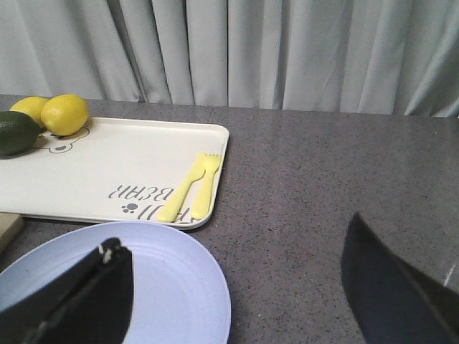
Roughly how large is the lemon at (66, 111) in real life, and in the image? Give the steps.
True span ~ 7.4 cm
Edges: (48, 130), (80, 98)
Apparent span = sqrt((80 - 48)**2 + (130 - 98)**2) = 45 px
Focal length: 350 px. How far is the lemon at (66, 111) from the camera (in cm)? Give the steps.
Depth = focal length * true span / apparent span = 350 * 7.4 / 45 = 57.6 cm
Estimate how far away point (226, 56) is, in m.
0.674
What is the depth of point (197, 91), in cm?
71.9
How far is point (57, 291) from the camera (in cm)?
8.2
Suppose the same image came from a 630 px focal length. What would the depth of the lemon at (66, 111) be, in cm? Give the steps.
Depth = focal length * true span / apparent span = 630 * 7.4 / 45 = 103.6 cm
